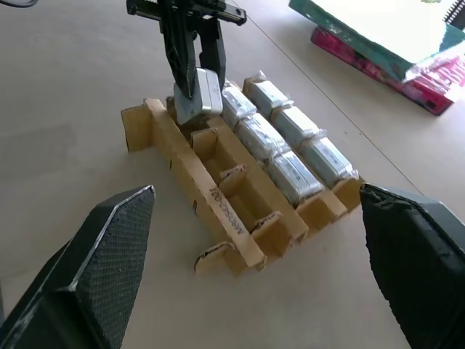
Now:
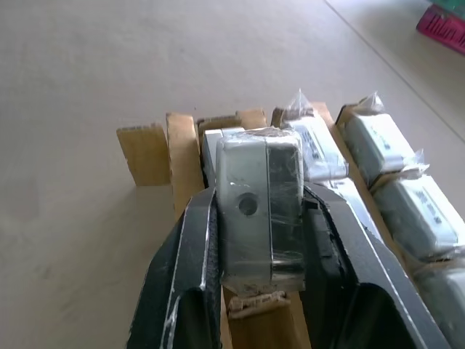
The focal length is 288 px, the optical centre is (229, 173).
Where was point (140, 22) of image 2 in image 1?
[117, 36]
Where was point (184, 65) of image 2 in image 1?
[154, 65]
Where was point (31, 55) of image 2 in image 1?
[42, 57]
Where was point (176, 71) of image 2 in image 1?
[149, 69]
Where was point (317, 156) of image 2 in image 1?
[239, 105]
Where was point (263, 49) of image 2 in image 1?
hidden
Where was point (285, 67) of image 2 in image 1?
hidden
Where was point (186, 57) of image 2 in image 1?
[154, 60]
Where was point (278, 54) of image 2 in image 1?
hidden
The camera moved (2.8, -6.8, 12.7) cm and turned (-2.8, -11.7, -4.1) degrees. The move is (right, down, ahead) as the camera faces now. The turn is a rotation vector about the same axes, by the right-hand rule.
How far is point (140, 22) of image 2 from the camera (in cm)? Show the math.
In image 1: (117, 36)
Lens distortion: small
Corrected for the turn = (117, 36) rotated by (2.8, 11.7, 4.1) degrees = (189, 21)
Disparity in x = 189 − 140 = 49 px
Pixels from centre = 189 − 229 = -40 px
Depth = (focal length × move right − pixels from centre × move ahead) / disparity = (288 × 2.8 − (-40) × 12.7) / 49 = (806.4 − (-508)) / 49 = 1314.4 / 49 = 26.8 cm
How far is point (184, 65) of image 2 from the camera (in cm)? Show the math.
In image 1: (154, 65)
Lens distortion: small
Corrected for the turn = (154, 65) rotated by (2.8, 11.7, 4.1) degrees = (222, 49)
Disparity in x = 222 − 184 = 38 px
Pixels from centre = 222 − 229 = -7 px
Depth = (focal length × move right − pixels from centre × move ahead) / disparity = (288 × 2.8 − (-7) × 12.7) / 38 = (806.4 − (-88.9)) / 38 = 895.3 / 38 = 23.6 cm
